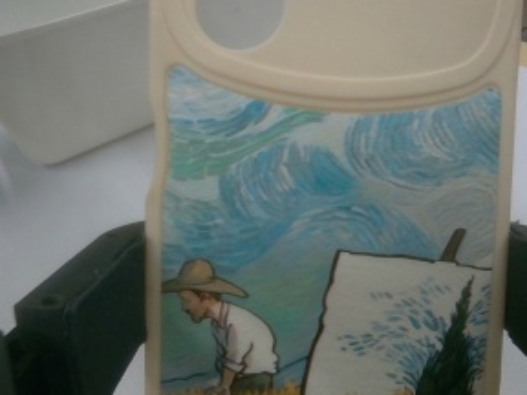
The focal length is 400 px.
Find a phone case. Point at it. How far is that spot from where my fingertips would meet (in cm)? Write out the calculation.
Where the fingertips would meet: at (320, 234), depth ≈ 11.2 cm
Phone case: at (328, 207), depth ≈ 7.4 cm
Forward = object depth - fingertip depth = 7.4 - 11.2 = -3.8 cm
Right of the fingertips ≈ -0.1 cm
Down from the fingertips ≈ -0.7 cm
Total distance = √(forward² + right² + down²) = √((-3.8)² + (-0.1)² + (-0.7)²) = 3.9 cm
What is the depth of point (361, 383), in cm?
7.6
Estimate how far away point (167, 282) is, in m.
0.078
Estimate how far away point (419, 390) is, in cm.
7.7
